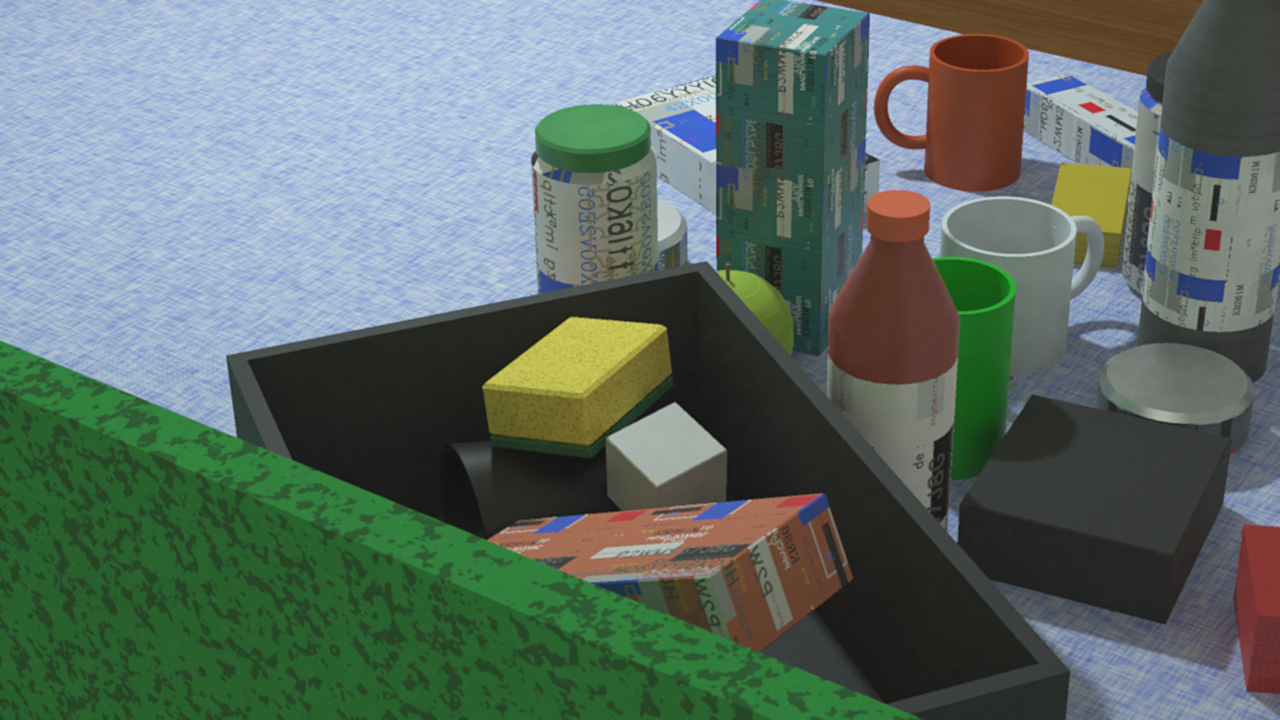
the mug seen at (966,111) depth value - 5 ft
the box seen at (793,153) depth value - 4 ft
the block seen at (1097,202) depth value - 5 ft
the can seen at (1179,389) depth value - 4 ft
the point at (442,480) depth value - 4 ft
